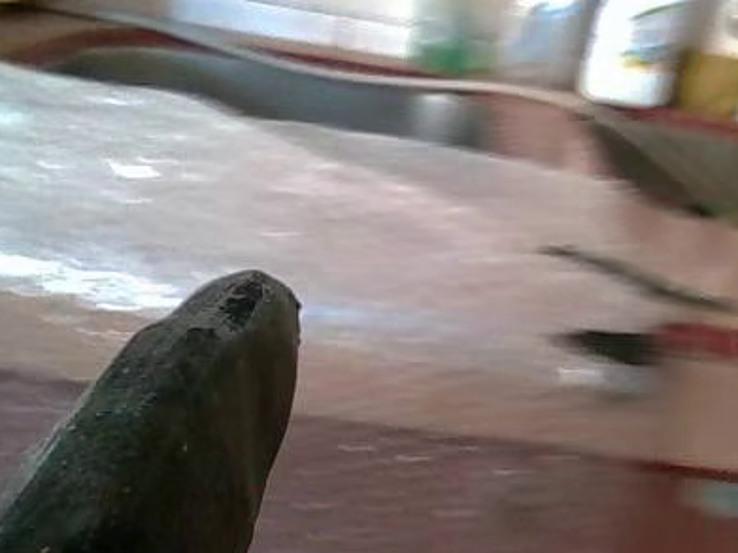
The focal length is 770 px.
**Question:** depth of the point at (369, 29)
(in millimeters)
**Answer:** ~840 millimeters

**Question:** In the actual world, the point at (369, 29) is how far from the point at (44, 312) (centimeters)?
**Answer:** ~59.8 centimeters

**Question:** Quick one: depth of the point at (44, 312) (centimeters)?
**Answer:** ~33.7 centimeters

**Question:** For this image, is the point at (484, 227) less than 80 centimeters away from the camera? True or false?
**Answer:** true

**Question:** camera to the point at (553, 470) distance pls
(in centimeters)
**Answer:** ~35.8 centimeters

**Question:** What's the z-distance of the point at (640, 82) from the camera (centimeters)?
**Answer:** ~76.1 centimeters

